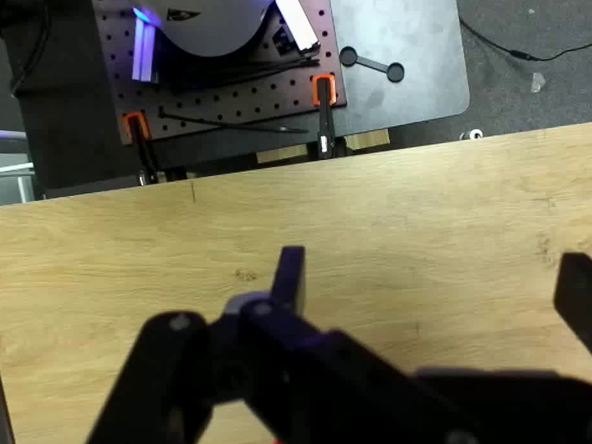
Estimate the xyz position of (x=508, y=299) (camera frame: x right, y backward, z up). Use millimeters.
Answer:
(232, -499, -85)

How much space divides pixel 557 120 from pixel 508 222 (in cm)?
113.8

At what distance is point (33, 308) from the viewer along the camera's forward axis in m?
0.601

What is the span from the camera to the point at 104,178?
67.5 centimetres

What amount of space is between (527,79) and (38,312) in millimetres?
1428

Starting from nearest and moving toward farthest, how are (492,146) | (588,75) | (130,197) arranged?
(492,146) → (130,197) → (588,75)

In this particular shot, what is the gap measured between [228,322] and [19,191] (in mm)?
1243

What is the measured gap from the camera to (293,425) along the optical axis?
0.333 ft

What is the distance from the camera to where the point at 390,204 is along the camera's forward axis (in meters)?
0.509

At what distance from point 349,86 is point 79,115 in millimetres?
370

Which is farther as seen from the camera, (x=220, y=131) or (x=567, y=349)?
(x=220, y=131)

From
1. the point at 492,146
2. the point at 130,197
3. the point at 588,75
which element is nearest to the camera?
the point at 492,146

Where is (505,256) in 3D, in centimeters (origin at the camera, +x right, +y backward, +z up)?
(22.6, -49.4, -3.7)

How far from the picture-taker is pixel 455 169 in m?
0.493

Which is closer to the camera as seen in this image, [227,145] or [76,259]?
[76,259]

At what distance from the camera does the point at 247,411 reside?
568 millimetres

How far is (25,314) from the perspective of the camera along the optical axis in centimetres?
60.5

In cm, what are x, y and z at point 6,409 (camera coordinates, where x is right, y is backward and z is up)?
(-37.0, -63.8, -24.0)

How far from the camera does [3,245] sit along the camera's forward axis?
0.598 m

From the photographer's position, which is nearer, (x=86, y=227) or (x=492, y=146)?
(x=492, y=146)

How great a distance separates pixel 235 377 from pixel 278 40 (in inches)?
21.91

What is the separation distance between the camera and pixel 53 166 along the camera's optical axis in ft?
2.251

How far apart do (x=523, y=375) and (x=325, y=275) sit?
1.434ft
